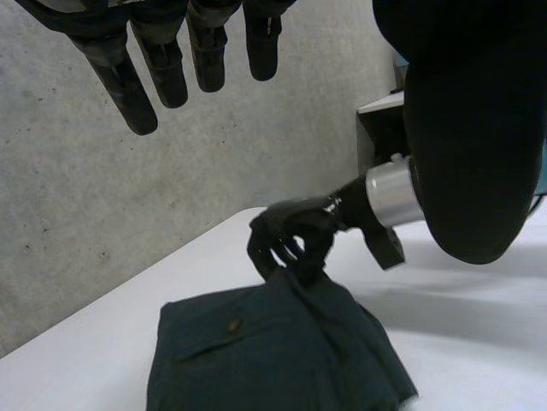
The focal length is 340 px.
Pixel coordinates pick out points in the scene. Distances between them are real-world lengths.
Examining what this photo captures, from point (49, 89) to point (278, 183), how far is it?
0.718 metres

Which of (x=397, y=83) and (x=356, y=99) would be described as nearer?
(x=356, y=99)

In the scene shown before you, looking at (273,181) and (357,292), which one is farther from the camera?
(273,181)

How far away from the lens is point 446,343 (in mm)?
339

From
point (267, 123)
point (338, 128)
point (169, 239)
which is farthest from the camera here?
point (338, 128)

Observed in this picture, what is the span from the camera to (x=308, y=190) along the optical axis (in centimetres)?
133.7

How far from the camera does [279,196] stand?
118.3 cm

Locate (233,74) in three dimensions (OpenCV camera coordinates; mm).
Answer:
(-122, -402, 1003)

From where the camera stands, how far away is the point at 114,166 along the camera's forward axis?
2.330 ft

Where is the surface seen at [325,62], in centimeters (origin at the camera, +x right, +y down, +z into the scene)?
(22.1, -63.6, 145.4)

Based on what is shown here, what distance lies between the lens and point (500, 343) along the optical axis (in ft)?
1.055

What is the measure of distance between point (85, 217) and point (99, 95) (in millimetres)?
254

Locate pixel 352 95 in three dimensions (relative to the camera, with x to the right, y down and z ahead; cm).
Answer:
(39.3, -56.7, 168.3)

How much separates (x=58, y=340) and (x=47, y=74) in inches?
18.73

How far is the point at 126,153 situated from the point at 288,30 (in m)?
0.825

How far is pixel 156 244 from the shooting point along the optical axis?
2.590 ft

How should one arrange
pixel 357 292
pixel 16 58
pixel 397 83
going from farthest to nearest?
pixel 397 83 → pixel 16 58 → pixel 357 292

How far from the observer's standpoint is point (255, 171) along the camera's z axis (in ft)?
3.537

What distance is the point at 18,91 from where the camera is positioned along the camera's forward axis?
0.578m

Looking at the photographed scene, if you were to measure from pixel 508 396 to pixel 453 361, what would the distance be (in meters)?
0.050

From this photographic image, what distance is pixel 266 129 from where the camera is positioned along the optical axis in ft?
3.691

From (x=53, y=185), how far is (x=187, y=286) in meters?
0.313

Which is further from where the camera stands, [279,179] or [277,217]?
[279,179]
